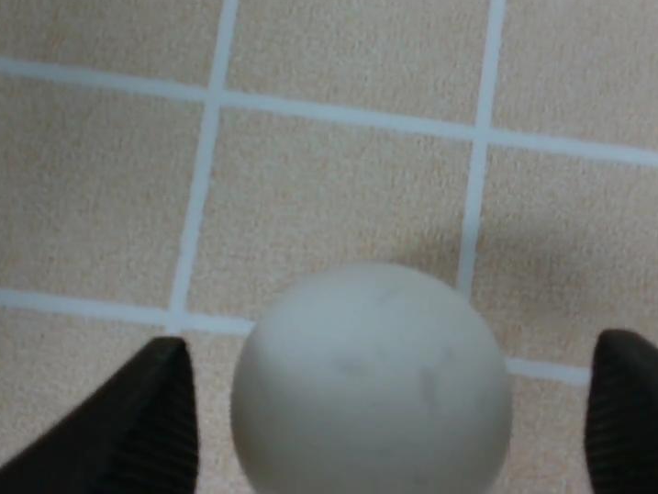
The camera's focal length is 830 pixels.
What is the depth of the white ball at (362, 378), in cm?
11.2
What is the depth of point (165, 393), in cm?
10.1
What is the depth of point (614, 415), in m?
0.107
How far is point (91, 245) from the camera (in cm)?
14.3
